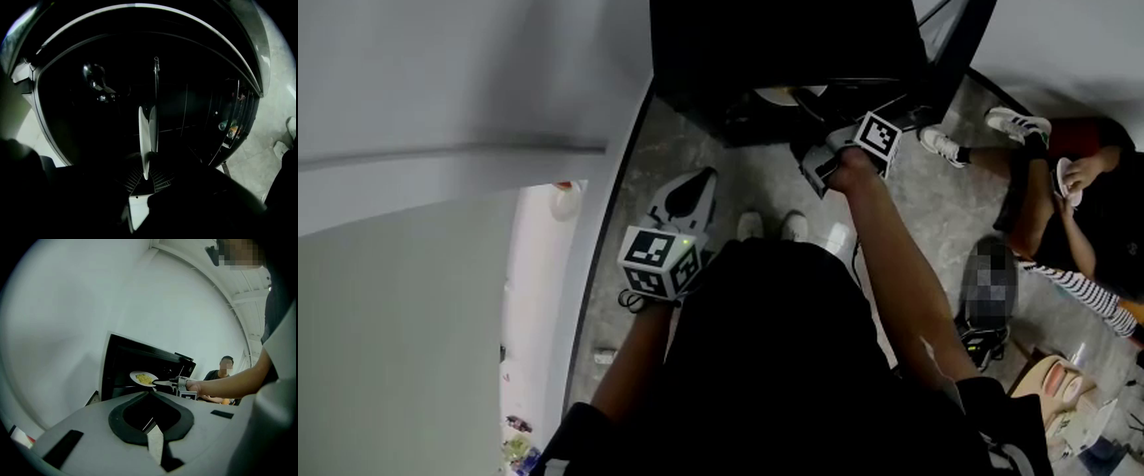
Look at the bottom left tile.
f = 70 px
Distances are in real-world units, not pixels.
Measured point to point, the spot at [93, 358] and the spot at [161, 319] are 0.970m apart.
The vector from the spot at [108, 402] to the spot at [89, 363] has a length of 0.816m.
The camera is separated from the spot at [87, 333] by 0.485m.
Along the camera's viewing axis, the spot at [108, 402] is 0.070m out.
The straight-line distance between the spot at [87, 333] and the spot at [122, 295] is 0.658m.
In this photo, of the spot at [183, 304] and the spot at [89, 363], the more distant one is the spot at [183, 304].
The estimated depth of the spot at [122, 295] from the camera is 0.691m.
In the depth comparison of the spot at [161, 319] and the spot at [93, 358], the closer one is the spot at [93, 358].
